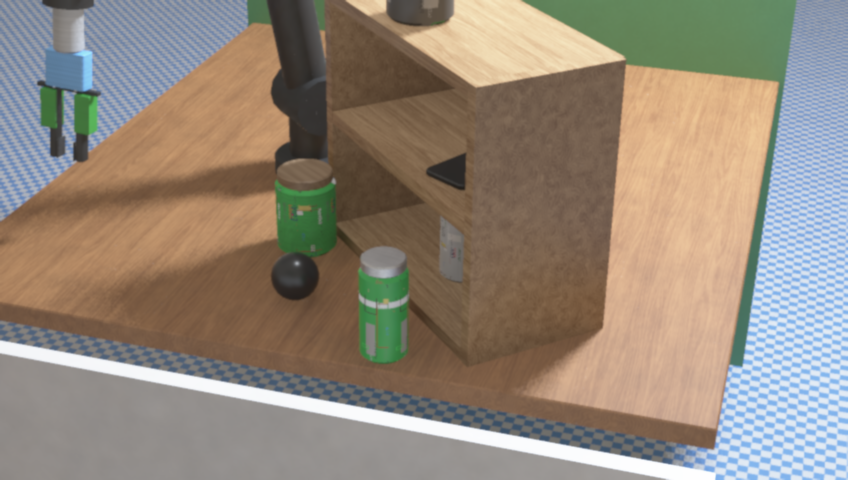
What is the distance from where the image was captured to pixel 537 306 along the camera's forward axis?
165.1 centimetres

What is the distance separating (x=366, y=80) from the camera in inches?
73.14

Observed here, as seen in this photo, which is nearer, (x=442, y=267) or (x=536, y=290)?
(x=536, y=290)

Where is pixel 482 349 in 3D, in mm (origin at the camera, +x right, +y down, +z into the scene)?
(72, 134, 1638)

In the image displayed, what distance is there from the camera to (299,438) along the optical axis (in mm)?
1287

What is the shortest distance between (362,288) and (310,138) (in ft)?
1.72

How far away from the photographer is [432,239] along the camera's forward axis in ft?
6.22

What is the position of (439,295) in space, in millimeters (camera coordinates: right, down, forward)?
(20, 73, 1757)

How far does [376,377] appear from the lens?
5.372ft

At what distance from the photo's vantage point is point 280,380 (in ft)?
8.96

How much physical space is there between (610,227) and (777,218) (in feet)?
6.15

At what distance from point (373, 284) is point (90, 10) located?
11.523 feet

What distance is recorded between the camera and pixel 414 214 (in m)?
1.96

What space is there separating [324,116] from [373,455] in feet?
2.86

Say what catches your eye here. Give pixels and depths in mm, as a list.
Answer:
- ball [295, 276]: 1736 mm

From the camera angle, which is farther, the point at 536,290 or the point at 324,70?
the point at 324,70

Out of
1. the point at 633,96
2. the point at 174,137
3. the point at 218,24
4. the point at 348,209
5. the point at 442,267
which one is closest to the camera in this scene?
the point at 442,267

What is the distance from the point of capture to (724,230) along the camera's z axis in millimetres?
1967
